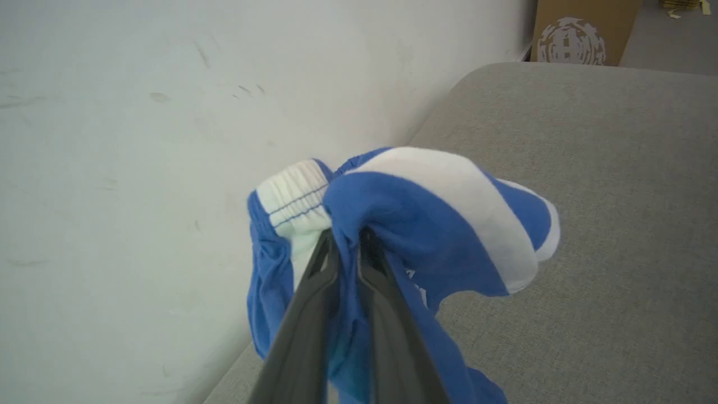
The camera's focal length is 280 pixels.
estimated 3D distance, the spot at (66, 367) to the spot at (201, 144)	311 mm
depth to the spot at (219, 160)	325 mm
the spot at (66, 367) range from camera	300 mm
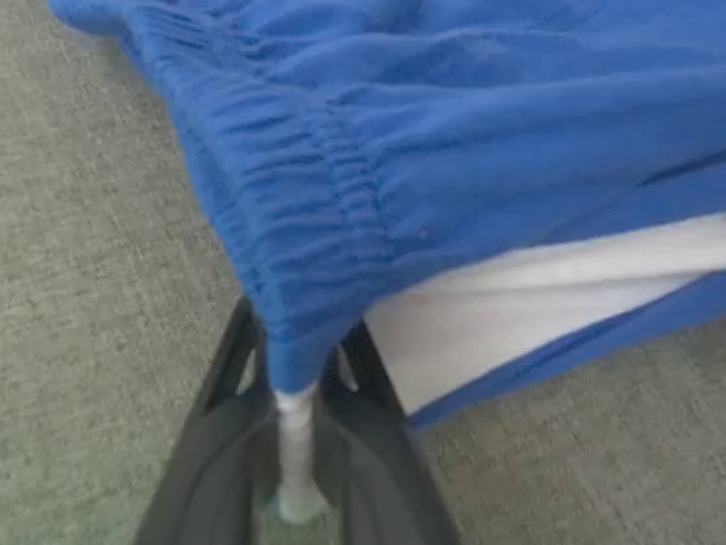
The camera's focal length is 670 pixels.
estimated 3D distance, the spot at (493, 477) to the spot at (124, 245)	91 mm
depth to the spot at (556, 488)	138 mm
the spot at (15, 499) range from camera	121 mm
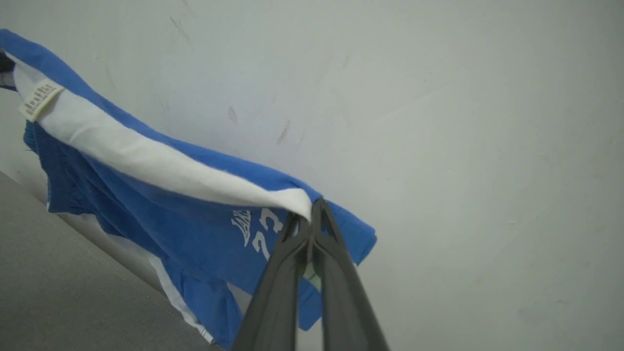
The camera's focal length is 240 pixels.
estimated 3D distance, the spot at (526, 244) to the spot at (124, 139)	286 mm
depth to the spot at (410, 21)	157 mm
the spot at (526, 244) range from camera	186 mm
